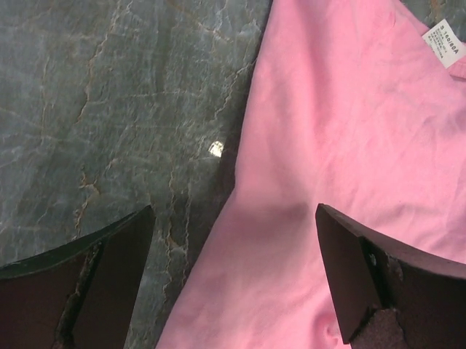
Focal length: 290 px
Are the gripper's fingertips right or left of the bright pink cotton t-shirt at 354,126 from this viewpoint?

left

would the gripper's fingertips end up beyond the bright pink cotton t-shirt at 354,126 after going 10 centimetres forward? Write 1 for yes and 0 for no.

1

Does the bright pink cotton t-shirt at 354,126 appear to the left or to the right of the small white neck label at 440,38 in the frame?

left

Which is it in the photo: is the bright pink cotton t-shirt at 354,126 up or down from the small white neck label at 440,38?

down

